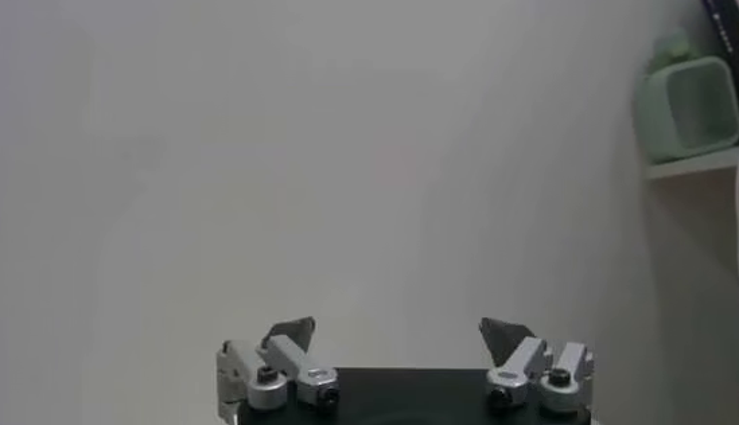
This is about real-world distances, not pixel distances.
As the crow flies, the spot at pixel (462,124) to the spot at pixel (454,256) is 0.189 m.
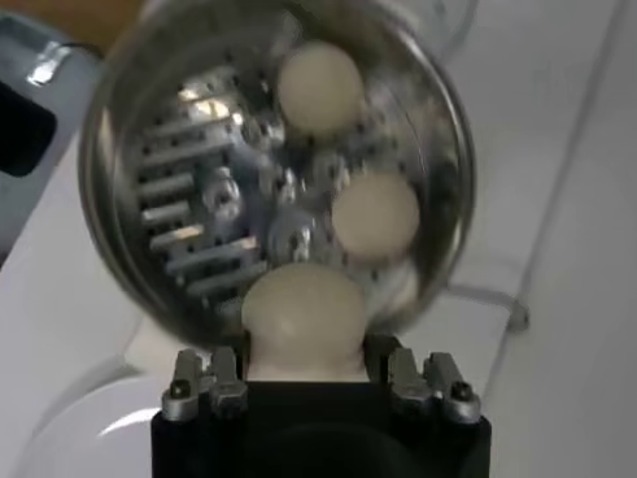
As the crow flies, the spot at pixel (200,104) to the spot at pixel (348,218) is 0.167 m.
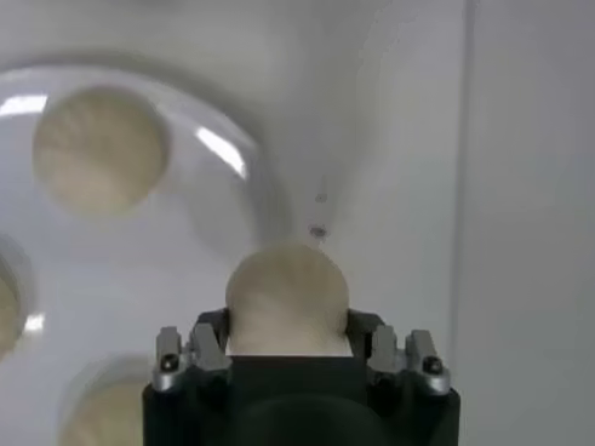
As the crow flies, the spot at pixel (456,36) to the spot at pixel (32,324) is 0.404 m.
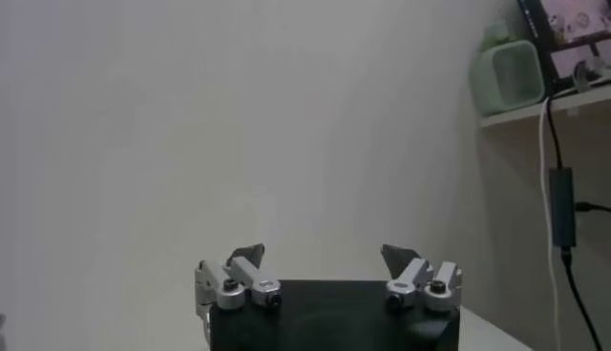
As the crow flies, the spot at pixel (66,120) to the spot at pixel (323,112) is 0.454 m.
